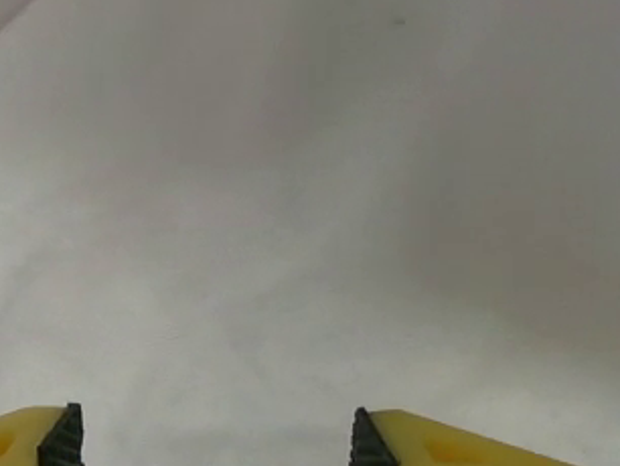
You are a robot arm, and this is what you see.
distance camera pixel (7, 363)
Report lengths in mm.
Estimated at 134 millimetres.

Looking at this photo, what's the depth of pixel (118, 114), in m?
0.119 metres, roughly.

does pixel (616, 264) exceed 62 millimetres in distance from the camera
yes

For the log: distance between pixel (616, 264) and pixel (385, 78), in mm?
It comes to 38 millimetres.

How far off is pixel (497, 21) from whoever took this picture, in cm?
Its depth is about 10.5 centimetres.

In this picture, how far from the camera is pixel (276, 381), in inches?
It's about 4.9 inches away.

